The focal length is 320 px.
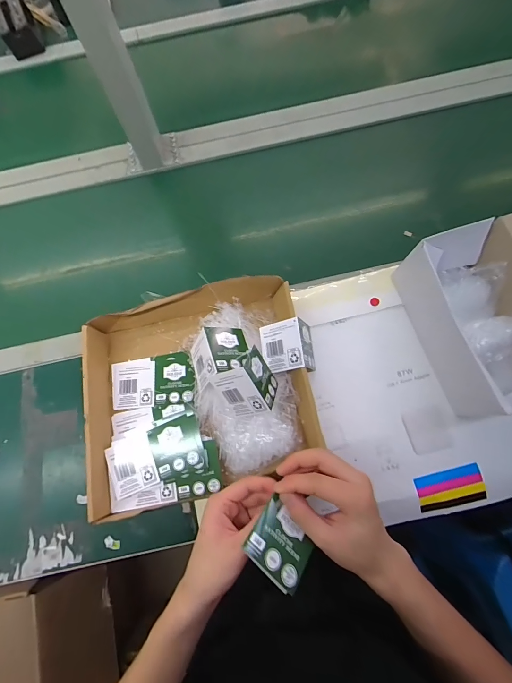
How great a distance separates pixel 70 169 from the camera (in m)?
0.636

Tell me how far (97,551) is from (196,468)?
183 millimetres

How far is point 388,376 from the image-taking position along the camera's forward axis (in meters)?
0.470

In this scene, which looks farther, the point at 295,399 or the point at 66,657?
the point at 66,657

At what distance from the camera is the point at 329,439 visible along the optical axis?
47.9 cm

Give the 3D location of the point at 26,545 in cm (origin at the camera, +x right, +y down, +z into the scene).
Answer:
(-31.9, 28.4, 44.1)

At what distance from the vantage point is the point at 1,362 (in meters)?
0.526

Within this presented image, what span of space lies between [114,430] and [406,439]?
0.422 m

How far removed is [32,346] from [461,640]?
2.245 ft

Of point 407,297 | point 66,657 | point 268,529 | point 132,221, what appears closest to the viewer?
point 268,529

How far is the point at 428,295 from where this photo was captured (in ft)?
1.368

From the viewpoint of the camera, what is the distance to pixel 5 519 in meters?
0.453

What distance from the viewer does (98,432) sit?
1.448 feet

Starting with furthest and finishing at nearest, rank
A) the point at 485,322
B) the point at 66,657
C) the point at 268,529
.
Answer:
the point at 66,657 > the point at 485,322 > the point at 268,529

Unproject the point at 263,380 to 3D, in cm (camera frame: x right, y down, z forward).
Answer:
(0.9, 5.0, 41.0)

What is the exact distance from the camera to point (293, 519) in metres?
0.312

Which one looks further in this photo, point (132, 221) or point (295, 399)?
point (132, 221)

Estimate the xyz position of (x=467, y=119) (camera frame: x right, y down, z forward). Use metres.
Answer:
(0.401, -0.420, 0.600)

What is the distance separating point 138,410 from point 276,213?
18.91 inches

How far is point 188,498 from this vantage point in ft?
1.394

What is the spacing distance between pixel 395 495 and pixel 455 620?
146mm

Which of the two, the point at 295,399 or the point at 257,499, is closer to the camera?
the point at 257,499

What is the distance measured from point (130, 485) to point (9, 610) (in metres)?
0.749
